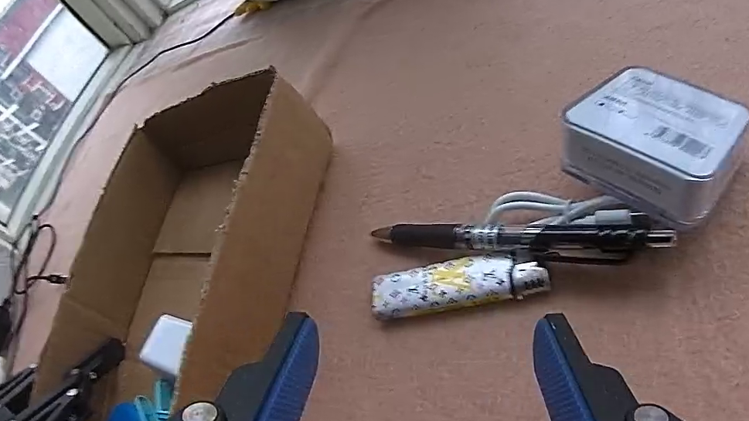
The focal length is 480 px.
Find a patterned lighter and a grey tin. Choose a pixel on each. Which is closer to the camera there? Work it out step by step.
Patterned lighter: at (461, 286), depth ≈ 20.4 cm
Grey tin: at (658, 143), depth ≈ 16.1 cm
Depths: 16.1 < 20.4
Closer to the camera: grey tin
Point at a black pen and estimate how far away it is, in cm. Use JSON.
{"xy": [530, 237], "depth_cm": 19.3}
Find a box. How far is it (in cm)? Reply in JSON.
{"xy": [267, 189], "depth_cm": 23.4}
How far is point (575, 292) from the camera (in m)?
0.191
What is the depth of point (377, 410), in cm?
19.9
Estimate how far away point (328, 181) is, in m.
0.290
